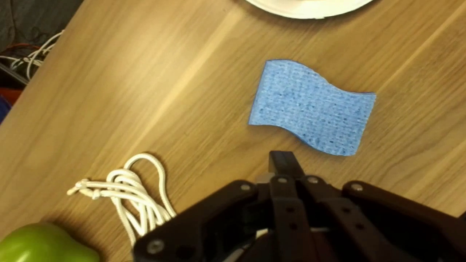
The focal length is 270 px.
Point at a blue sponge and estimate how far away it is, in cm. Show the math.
Pixel: (301, 104)
Endpoints: (258, 87), (364, 127)
Span in the image = √((364 − 258)² + (127 − 87)²) = 113 px
Physical span ≈ 11.1 cm
Distance from the camera = focal length × physical span ÷ span in the image = 270 × 11.1 ÷ 113 = 26.5 cm
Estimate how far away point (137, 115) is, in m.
0.286
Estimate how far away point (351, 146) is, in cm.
26.5
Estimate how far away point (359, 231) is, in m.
0.086
